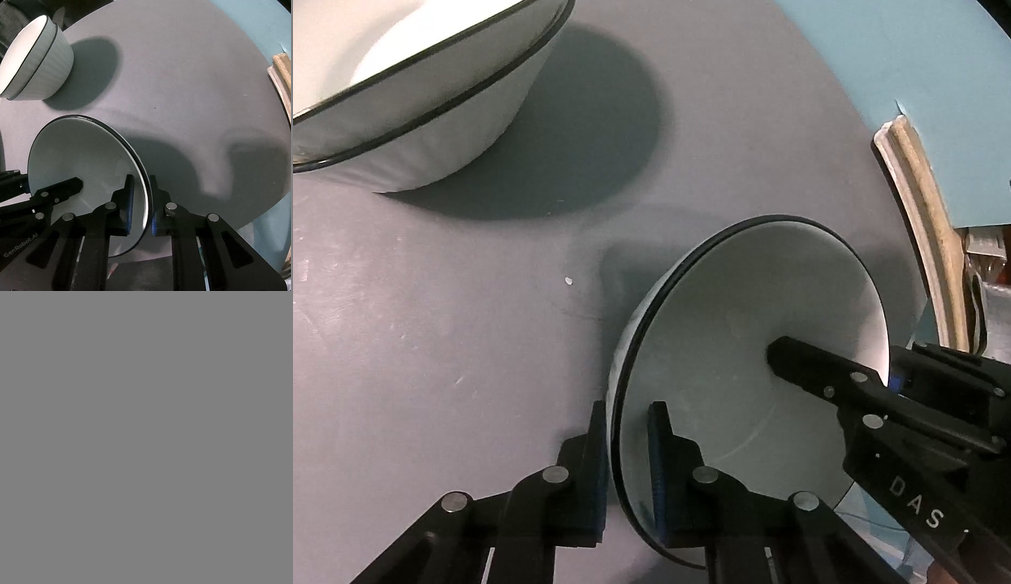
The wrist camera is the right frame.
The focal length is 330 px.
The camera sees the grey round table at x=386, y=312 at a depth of 9.4 centimetres.
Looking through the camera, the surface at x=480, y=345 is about 10.7 centimetres away.
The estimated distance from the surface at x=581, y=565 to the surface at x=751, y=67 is 28.5 centimetres.
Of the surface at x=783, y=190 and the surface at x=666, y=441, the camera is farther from the surface at x=783, y=190.
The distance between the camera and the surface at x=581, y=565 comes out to 11.2 centimetres.
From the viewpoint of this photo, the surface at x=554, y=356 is 11.7 centimetres away.
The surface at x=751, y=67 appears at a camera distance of 16.4 centimetres.
